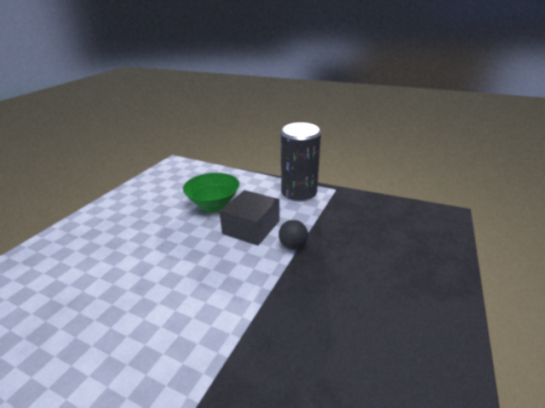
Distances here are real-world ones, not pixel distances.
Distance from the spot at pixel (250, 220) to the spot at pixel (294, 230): 2.5 inches
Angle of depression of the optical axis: 33 degrees
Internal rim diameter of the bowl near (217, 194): 3.6 inches
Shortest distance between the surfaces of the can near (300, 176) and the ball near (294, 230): 3.8 inches
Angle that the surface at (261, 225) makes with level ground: 90 degrees
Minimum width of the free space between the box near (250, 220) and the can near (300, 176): 2.4 inches
